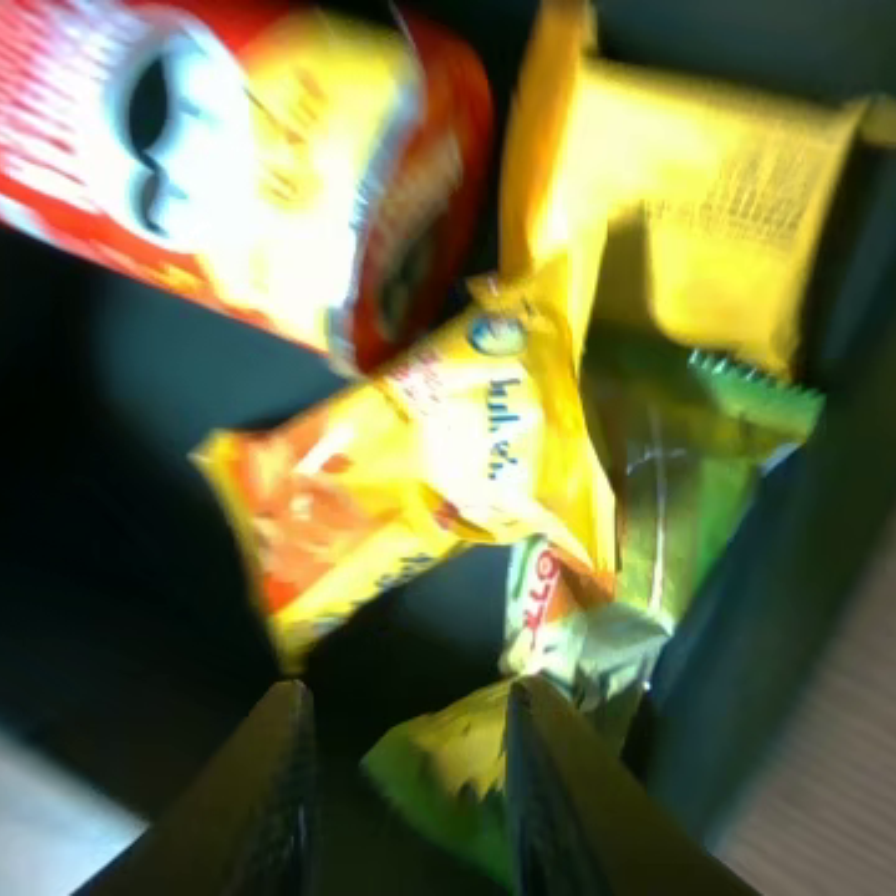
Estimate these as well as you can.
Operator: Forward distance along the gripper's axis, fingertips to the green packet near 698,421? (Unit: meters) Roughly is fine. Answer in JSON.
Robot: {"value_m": 0.09}
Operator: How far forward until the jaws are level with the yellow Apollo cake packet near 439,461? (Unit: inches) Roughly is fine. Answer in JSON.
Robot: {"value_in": 3}
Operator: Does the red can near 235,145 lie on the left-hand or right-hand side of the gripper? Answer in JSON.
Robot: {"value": "left"}
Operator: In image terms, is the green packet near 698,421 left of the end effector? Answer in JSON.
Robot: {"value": false}
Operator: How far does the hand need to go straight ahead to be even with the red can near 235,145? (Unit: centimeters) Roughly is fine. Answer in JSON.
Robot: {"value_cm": 8}
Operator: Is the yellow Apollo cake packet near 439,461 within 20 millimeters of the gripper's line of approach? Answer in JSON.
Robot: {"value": true}
